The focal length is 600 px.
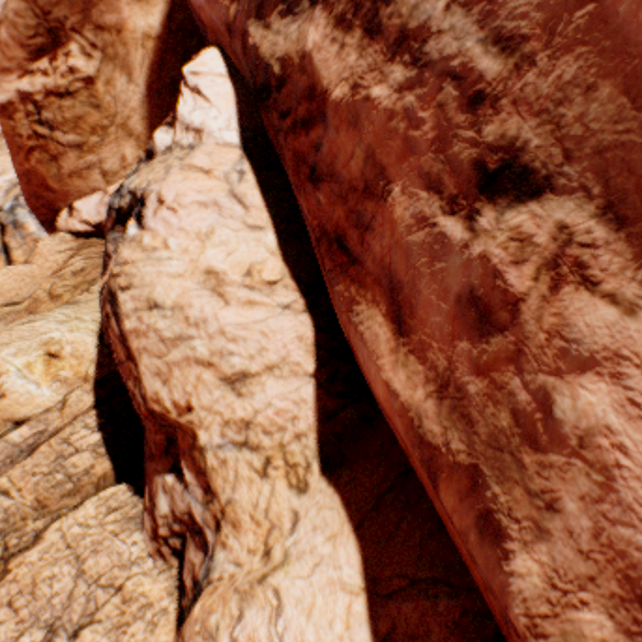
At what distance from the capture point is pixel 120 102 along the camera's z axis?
220 inches

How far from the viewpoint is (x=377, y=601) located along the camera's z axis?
111 inches

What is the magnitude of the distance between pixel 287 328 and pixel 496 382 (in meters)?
1.49

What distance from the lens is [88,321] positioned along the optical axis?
485 cm

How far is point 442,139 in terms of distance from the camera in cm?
215

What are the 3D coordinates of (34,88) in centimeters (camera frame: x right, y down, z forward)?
(-283, -233, 585)

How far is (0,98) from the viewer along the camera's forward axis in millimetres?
6013

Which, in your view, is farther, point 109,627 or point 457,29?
point 109,627

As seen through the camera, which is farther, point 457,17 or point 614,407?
point 457,17

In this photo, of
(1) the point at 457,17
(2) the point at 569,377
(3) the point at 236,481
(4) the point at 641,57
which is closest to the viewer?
(4) the point at 641,57

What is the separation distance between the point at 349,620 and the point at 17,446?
9.37 ft

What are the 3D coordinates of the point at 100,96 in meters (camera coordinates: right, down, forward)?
(-2.11, -2.18, 5.63)

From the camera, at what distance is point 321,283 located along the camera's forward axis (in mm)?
3352

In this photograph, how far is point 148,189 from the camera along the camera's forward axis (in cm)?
354

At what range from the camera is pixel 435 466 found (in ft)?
7.50

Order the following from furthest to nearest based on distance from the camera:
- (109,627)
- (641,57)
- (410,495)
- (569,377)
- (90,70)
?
(90,70)
(109,627)
(410,495)
(569,377)
(641,57)

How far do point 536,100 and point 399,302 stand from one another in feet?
3.24

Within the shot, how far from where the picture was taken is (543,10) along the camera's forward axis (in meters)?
1.74

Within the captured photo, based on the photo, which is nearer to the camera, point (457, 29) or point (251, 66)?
point (457, 29)

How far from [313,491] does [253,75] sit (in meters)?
2.39

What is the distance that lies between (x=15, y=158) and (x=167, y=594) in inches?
184

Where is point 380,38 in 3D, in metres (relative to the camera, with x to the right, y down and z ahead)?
(0.26, -1.22, 2.40)

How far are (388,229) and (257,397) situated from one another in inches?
49.4
